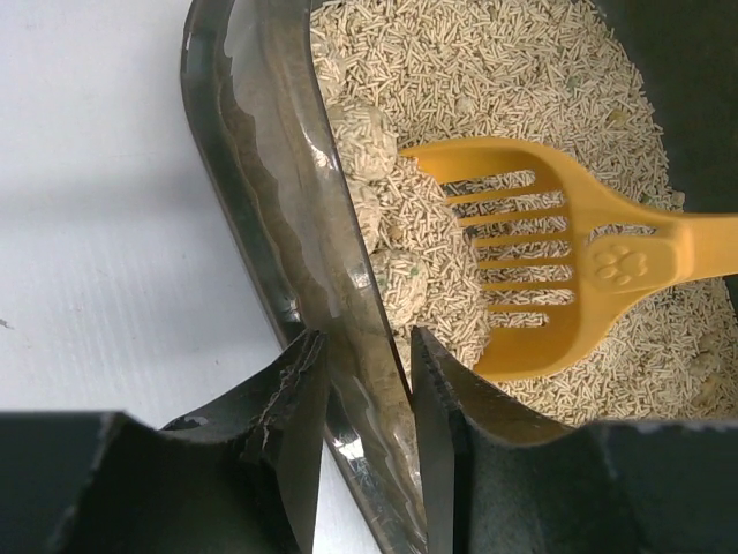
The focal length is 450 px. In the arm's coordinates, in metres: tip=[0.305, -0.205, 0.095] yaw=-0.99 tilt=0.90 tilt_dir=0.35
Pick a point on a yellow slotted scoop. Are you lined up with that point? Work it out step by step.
Yellow slotted scoop: pixel (618, 268)
Where the gripper would land, going straight down: (369, 336)
Offset right in the picture ~ 0.090 m
Offset up in the picture ~ 0.024 m
Picture right, in the arm's axes = (cos(yaw), sin(yaw)) = (cos(-0.99), sin(-0.99)) = (0.549, -0.836)
Picture up, in the arm's axes = (-sin(yaw), cos(yaw)) = (0.836, 0.549)
Move = offset right * picture right + offset up * picture up = 0.090 * (0.549, -0.836) + 0.024 * (0.836, 0.549) = (0.069, -0.062) m
Goal = tip + move = (0.305, -0.205) + (0.069, -0.062) = (0.374, -0.267) m
Length of the move = sqrt(0.069**2 + (-0.062)**2) = 0.093 m
Lined up (within 0.02 m)? 0.093 >= 0.02, so no
